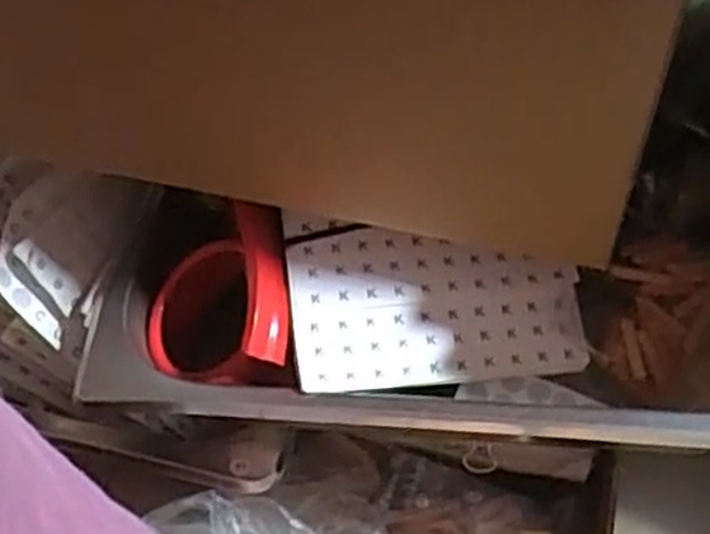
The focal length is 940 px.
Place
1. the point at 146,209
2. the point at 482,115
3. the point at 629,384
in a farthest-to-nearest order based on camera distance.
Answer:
the point at 146,209
the point at 629,384
the point at 482,115

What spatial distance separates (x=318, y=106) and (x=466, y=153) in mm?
64

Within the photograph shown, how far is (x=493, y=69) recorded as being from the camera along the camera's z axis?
1.104 feet

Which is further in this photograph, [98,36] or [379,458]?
[379,458]

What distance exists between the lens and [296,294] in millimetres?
406

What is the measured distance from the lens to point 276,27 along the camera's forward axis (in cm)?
31.5

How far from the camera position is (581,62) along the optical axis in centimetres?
32.6

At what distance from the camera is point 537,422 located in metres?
0.361

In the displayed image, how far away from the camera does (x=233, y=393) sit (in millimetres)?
393

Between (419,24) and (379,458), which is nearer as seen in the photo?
(419,24)

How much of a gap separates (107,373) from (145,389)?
2.1 cm

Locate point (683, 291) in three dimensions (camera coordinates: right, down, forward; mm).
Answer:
(154, 11, 428)

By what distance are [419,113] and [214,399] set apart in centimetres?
14.5

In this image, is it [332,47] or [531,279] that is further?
[531,279]

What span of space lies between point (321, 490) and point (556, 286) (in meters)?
0.164

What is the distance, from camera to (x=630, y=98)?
13.15 inches

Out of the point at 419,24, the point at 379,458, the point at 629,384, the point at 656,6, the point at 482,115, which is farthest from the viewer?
the point at 379,458

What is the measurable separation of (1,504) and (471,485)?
300 millimetres

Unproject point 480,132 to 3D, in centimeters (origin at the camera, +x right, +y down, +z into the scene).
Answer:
(4.9, -5.2, 36.6)

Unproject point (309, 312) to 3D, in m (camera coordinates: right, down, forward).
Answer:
(-0.019, 0.019, 0.401)

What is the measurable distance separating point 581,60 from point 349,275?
14.0 cm

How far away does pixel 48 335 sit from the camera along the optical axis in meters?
0.447

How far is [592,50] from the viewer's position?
318 millimetres
